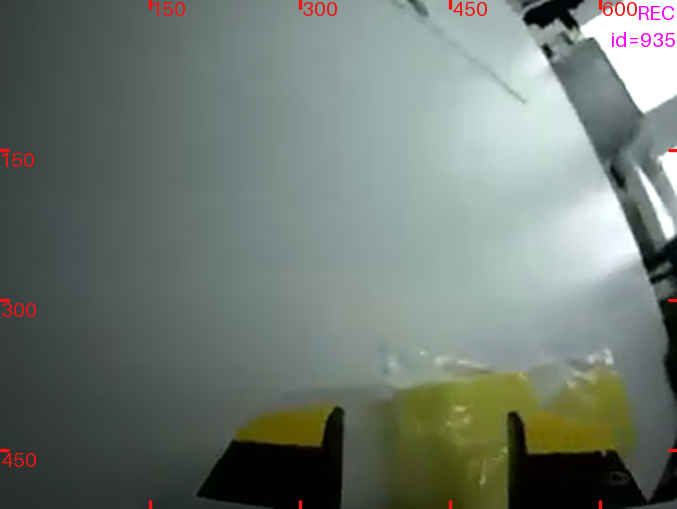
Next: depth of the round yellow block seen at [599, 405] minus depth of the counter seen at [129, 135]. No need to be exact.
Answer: ~8 centimetres.
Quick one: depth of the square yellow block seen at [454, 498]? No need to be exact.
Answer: ~13 centimetres.
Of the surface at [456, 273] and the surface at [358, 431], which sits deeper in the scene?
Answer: The surface at [456, 273].
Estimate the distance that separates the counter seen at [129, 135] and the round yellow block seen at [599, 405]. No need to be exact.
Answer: ~30 centimetres.
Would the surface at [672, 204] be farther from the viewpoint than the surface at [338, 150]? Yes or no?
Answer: Yes.
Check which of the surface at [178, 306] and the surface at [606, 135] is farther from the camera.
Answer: The surface at [606, 135].
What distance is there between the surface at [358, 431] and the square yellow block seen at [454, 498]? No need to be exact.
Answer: ~5 centimetres.
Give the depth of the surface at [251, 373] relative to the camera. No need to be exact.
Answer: ~14 centimetres.
